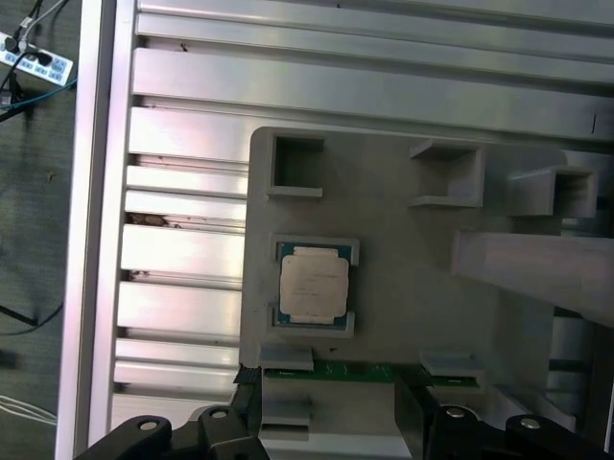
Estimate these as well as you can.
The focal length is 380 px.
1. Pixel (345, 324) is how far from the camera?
Roughly 24.7 centimetres.
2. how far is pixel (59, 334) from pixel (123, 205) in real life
Roughly 106.6 centimetres.
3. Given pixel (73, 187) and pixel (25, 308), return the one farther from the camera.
Pixel (25, 308).
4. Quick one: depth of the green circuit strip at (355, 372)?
Roughly 24.8 centimetres.
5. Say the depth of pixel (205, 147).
Roughly 25.8 centimetres.
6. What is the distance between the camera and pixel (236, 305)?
Roughly 26.2 centimetres.
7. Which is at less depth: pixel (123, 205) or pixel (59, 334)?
Pixel (123, 205).
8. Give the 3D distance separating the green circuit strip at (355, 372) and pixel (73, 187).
Roughly 22.6 centimetres.
